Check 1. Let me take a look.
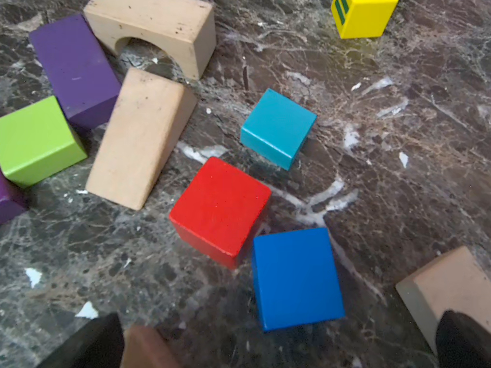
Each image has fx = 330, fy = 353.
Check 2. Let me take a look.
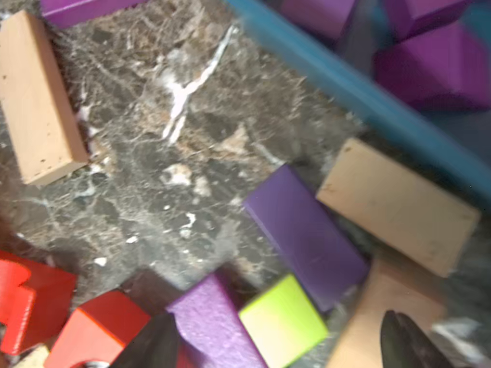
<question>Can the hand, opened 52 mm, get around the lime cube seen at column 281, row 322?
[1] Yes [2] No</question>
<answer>1</answer>
